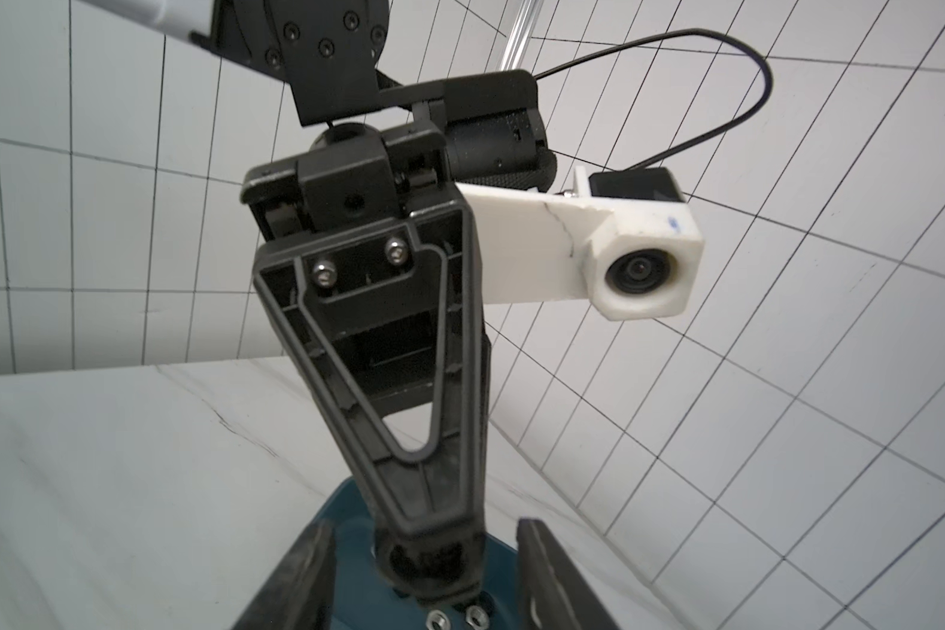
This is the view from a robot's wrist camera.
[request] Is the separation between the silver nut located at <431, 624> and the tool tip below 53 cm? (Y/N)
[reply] Y
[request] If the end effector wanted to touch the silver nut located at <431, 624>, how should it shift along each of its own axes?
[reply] 0.4 cm right, 35.4 cm down and 16.8 cm forward
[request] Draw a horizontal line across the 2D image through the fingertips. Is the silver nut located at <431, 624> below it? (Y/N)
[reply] Y
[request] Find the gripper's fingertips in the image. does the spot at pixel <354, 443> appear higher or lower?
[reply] higher
